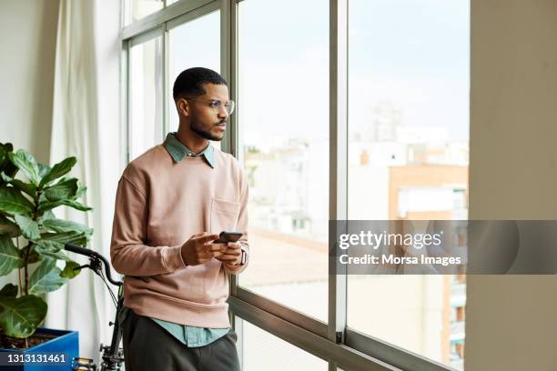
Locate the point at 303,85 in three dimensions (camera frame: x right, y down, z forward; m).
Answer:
(0.09, -0.37, 2.42)

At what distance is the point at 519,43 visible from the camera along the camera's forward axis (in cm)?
132

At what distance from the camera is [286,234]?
258 cm

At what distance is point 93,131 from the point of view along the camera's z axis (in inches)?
167

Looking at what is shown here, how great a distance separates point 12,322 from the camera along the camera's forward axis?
3344mm

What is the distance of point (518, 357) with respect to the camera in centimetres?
132

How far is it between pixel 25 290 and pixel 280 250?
174 cm

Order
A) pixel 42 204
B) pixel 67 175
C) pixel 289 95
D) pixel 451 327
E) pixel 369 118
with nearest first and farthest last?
pixel 451 327
pixel 369 118
pixel 289 95
pixel 42 204
pixel 67 175

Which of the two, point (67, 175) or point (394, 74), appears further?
point (67, 175)

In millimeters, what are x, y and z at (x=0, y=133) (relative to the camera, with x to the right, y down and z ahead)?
(-1859, -350, 4363)

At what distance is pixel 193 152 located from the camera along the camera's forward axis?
2104mm

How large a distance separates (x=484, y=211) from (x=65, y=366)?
2851 millimetres

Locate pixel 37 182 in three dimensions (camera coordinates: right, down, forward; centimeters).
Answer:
(-127, -2, 344)

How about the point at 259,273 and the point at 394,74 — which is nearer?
the point at 394,74

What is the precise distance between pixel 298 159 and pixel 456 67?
0.90 meters

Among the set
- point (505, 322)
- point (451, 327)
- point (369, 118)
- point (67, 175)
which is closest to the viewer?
point (505, 322)

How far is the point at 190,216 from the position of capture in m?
2.07

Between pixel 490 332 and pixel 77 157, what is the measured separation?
3.38 meters

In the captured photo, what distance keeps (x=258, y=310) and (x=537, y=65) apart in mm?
1705

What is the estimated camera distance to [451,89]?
170 centimetres

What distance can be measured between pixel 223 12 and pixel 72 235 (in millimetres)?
1501

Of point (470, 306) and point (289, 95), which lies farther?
point (289, 95)

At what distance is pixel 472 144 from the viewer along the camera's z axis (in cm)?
142
